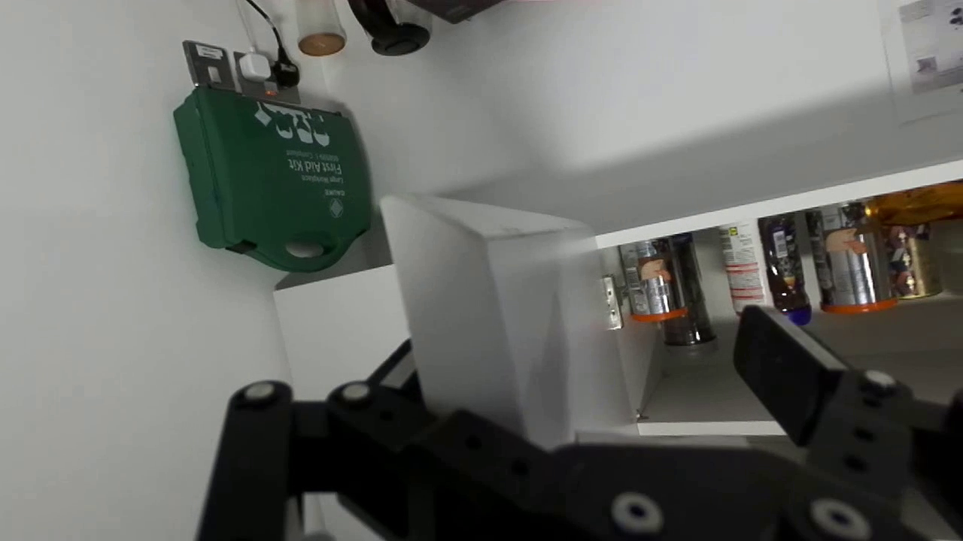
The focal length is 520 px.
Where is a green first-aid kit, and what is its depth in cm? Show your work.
Pixel: (278, 179)
Endpoints: (186, 166), (372, 204)
Span in pixels = √((372 − 186)² + (204 − 166)²) = 190 px
True span ≈ 35.8 cm
Depth = focal length × true span / span in pixels = 520 × 35.8 / 190 = 98.0 cm
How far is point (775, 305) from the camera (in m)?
0.626
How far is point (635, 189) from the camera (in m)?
0.897
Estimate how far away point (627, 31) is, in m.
0.866
